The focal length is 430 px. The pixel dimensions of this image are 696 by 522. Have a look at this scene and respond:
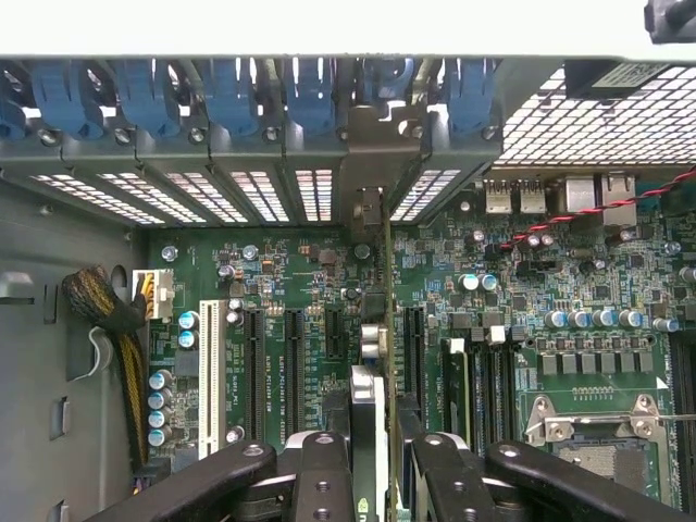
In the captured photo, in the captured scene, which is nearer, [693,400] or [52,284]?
[52,284]

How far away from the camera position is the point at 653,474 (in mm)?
225

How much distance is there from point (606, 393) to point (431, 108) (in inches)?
7.57

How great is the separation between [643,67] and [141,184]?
0.472ft

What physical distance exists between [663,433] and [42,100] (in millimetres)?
302

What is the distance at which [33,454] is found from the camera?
0.148 metres

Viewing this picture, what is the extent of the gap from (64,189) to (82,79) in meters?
0.053

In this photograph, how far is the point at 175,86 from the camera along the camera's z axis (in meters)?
0.113

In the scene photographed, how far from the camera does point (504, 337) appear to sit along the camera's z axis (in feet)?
0.691

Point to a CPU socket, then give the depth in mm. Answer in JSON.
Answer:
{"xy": [599, 430], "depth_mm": 224}

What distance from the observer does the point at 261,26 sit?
79mm

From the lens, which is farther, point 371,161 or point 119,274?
point 119,274

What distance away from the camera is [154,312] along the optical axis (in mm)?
201

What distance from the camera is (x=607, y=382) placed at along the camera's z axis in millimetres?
228

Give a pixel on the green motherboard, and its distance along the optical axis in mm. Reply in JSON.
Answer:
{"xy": [522, 315], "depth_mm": 230}

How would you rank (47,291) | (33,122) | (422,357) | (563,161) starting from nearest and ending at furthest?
1. (33,122)
2. (47,291)
3. (563,161)
4. (422,357)

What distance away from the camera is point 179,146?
119mm

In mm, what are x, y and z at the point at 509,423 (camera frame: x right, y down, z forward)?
(85, 82, 223)

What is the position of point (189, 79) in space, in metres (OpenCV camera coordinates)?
(-0.042, -0.050, 0.113)

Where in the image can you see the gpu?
(384, 284)
